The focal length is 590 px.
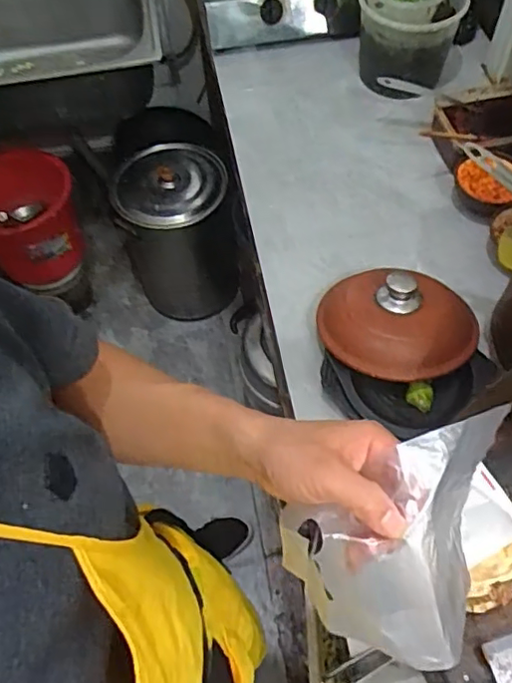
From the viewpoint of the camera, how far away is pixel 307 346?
0.79 meters

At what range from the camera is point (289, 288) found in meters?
0.85

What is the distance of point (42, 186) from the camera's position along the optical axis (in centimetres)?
123.7

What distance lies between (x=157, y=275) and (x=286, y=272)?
720mm

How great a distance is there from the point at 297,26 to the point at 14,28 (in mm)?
586

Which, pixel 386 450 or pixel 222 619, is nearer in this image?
pixel 386 450

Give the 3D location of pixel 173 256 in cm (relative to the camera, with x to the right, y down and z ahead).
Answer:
(-20.1, -20.8, 145.8)

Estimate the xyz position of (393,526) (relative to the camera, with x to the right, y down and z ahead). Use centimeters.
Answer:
(8.4, 11.3, 35.8)

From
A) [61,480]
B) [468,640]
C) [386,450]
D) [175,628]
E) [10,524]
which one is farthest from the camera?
[468,640]

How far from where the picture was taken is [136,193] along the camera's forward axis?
4.458 feet

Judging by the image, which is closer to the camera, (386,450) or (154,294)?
(386,450)

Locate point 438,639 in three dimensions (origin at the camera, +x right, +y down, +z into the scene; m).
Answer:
(0.121, 0.197, 0.388)

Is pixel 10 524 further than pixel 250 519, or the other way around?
pixel 250 519

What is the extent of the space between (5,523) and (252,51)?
3.343ft

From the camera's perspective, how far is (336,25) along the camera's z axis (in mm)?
1076

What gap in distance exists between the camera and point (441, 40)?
3.011 ft

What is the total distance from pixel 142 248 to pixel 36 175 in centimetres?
31.0

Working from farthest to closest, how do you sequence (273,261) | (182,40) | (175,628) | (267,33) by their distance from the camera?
(182,40) → (267,33) → (273,261) → (175,628)

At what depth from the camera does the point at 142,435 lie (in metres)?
0.44

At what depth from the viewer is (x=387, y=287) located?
74.7cm

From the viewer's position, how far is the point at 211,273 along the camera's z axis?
4.874 feet

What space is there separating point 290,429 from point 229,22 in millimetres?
879

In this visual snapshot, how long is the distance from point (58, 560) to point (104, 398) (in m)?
0.17
